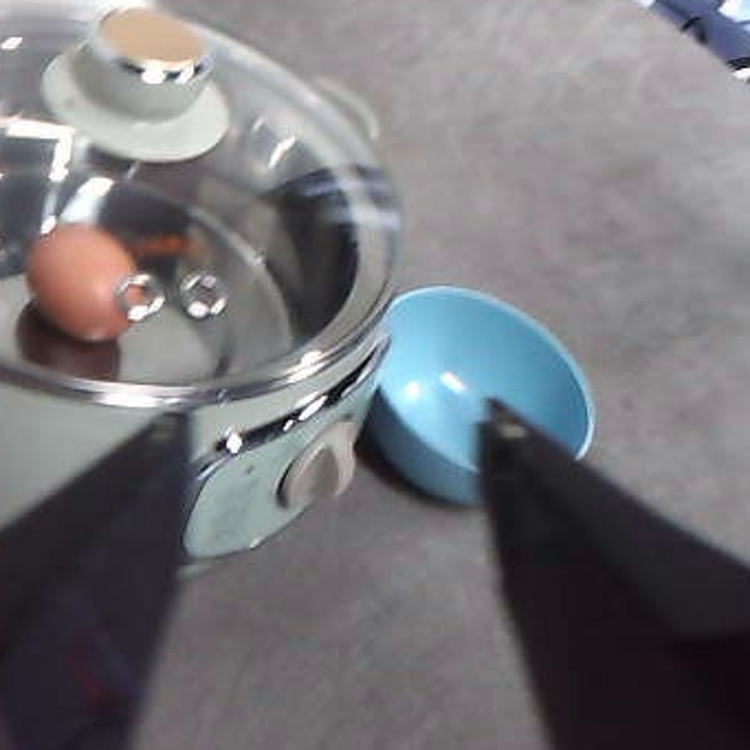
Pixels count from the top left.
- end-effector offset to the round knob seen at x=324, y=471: 5 millimetres left, 145 millimetres down, 206 millimetres forward
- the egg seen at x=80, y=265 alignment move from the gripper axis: 108 millimetres left, 88 millimetres down
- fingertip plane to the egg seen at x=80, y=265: 273 millimetres
